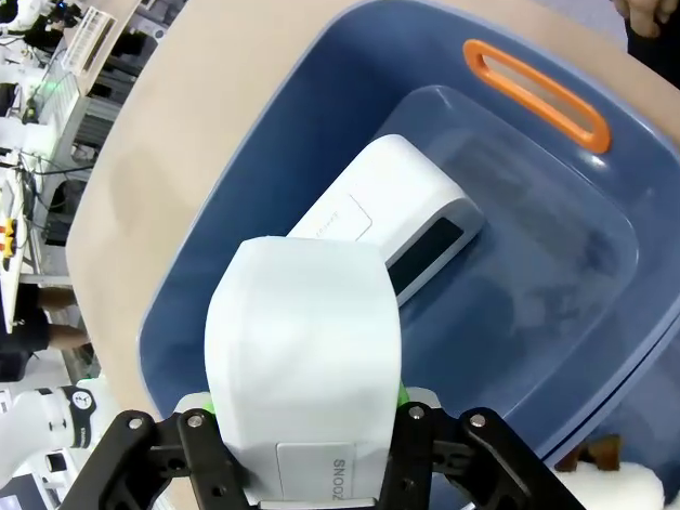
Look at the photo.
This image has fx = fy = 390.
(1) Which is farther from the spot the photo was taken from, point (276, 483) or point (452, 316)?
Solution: point (452, 316)
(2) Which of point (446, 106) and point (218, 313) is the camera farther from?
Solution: point (446, 106)
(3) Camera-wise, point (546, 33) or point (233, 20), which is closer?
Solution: point (546, 33)
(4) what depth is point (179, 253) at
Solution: about 22 centimeters
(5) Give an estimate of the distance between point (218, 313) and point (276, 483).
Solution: about 5 centimeters
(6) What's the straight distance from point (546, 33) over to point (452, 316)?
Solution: about 20 centimeters
